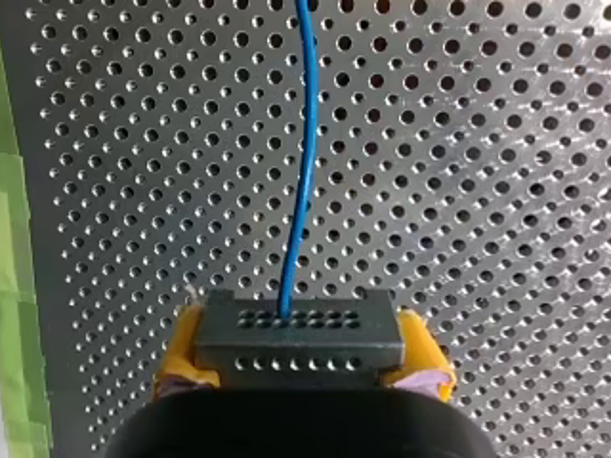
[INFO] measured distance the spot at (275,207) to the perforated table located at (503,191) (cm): 14
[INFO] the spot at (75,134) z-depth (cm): 37
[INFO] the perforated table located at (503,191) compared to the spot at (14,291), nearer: perforated table located at (503,191)
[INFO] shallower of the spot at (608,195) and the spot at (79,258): spot at (608,195)
